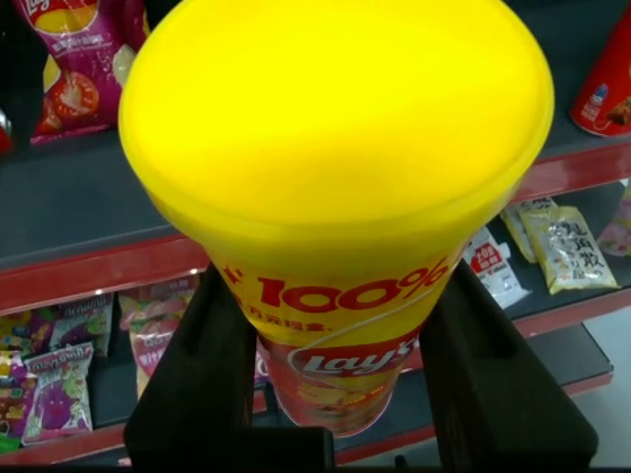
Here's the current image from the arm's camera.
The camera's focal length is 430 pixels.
please estimate depth for point (7, 287)
I need it in mm. Just the number.

361

please estimate depth for point (150, 260)
I need it in mm. Just the number.

371

please estimate depth for point (19, 157)
I need it in mm. Just the number.

451

please estimate depth for point (586, 135)
I need it in mm. Just the number.

452

